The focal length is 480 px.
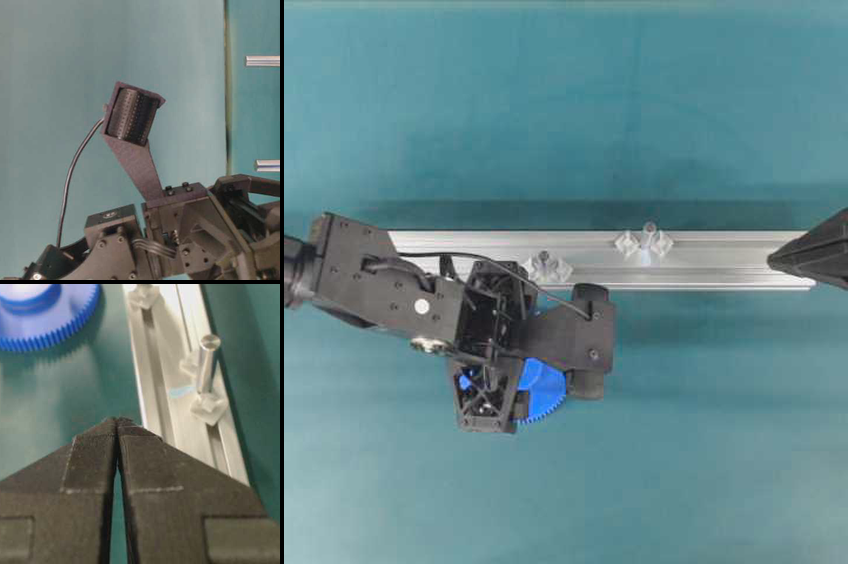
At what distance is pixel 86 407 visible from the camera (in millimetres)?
350

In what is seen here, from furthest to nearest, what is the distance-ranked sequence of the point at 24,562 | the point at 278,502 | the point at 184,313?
the point at 184,313 > the point at 278,502 > the point at 24,562

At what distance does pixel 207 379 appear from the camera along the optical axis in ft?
0.998

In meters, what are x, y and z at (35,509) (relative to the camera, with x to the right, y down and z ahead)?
(-0.019, 0.015, 0.086)

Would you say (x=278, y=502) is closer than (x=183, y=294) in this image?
Yes

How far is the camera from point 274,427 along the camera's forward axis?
33.5 centimetres

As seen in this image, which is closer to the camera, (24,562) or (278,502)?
(24,562)

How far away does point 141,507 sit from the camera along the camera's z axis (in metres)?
0.093

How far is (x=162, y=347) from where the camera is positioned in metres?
0.347

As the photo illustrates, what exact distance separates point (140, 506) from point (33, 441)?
258mm

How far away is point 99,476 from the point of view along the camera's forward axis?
0.345 feet

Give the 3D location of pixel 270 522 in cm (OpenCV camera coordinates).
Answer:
(2.2, 1.7, 8.3)

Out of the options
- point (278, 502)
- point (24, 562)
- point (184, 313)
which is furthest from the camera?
point (184, 313)

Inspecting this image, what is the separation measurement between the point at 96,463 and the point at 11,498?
27 millimetres

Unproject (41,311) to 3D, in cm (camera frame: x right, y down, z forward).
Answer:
(-7.7, -8.9, 37.3)

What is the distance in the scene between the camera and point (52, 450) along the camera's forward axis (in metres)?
0.336

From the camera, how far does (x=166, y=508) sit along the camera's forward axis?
0.089m

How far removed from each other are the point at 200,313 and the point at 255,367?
2.23 inches

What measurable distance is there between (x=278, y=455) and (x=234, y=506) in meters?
0.248

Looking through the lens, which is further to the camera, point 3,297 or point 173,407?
point 3,297

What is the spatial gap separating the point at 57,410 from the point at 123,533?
10.5 centimetres

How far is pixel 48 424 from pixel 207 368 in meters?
0.124

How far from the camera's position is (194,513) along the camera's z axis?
3.40 inches
